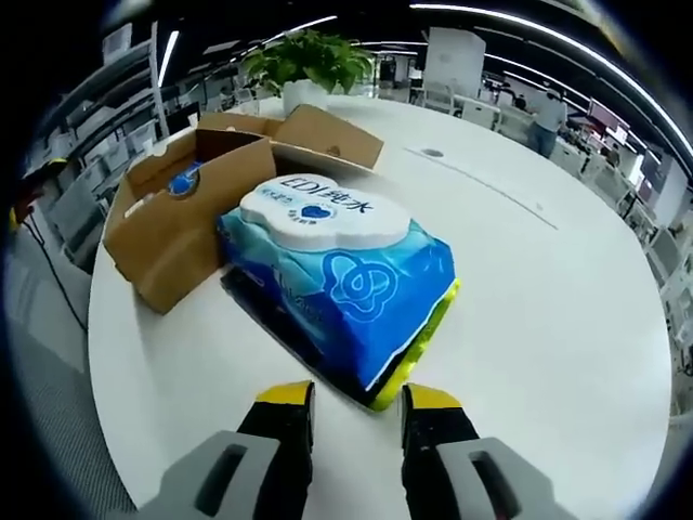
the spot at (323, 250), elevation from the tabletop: 66 mm
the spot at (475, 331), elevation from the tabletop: 0 mm
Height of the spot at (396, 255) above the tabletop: 60 mm
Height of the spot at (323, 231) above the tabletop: 73 mm
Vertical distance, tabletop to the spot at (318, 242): 70 mm
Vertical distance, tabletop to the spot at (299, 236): 72 mm
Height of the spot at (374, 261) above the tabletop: 62 mm
